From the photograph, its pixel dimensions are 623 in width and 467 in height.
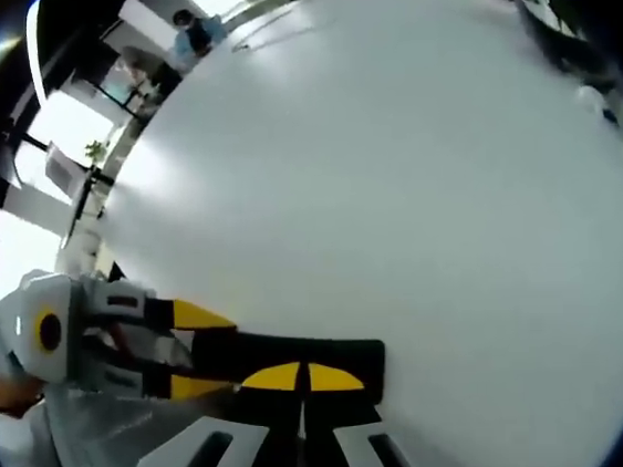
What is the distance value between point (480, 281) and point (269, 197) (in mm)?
173

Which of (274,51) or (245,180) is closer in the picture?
(245,180)

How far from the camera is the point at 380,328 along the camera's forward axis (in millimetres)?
124

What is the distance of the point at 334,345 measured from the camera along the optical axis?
118 millimetres

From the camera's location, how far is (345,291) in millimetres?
142

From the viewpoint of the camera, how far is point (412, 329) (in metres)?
0.12

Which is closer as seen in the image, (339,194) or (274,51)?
(339,194)

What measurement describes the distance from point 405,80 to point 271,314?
0.25 meters

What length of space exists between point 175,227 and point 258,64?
0.34 meters

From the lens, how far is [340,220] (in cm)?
16.2

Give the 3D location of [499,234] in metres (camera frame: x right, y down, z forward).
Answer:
(0.115, -0.002, 0.110)

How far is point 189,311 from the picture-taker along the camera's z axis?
12.7 centimetres

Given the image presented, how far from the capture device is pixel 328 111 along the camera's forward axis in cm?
21.2

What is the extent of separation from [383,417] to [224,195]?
240 mm

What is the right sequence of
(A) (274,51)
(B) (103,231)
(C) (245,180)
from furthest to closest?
(B) (103,231)
(A) (274,51)
(C) (245,180)

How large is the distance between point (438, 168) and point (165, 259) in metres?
0.30

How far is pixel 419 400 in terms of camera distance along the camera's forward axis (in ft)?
0.32

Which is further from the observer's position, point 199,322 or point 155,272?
point 155,272

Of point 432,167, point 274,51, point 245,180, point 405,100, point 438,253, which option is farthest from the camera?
point 274,51

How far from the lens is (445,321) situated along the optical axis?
0.11 meters

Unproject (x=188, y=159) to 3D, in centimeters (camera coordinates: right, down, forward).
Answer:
(-18.9, -11.8, 31.8)

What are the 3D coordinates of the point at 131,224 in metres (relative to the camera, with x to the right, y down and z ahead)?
(-0.355, -0.026, 0.364)

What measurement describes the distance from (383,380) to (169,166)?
0.43 m
